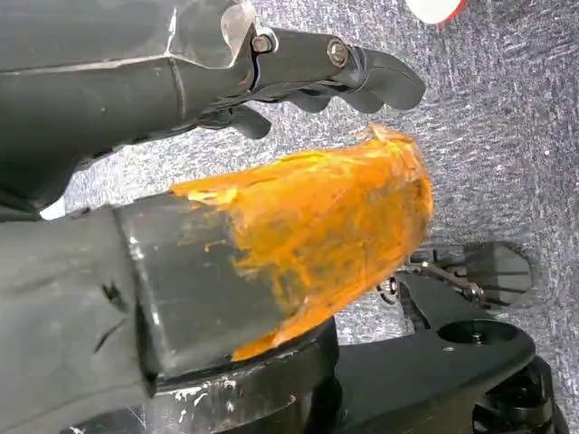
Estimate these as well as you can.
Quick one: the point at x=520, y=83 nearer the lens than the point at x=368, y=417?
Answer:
No.
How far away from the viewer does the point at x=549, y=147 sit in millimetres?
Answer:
489
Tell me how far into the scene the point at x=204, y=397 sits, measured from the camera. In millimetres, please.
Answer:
122
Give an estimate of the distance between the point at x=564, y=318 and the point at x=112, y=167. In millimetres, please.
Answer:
1086
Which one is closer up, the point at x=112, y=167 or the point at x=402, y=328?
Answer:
point at x=402, y=328
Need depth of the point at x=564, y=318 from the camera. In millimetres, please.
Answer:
496
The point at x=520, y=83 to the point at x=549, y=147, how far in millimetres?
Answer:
96
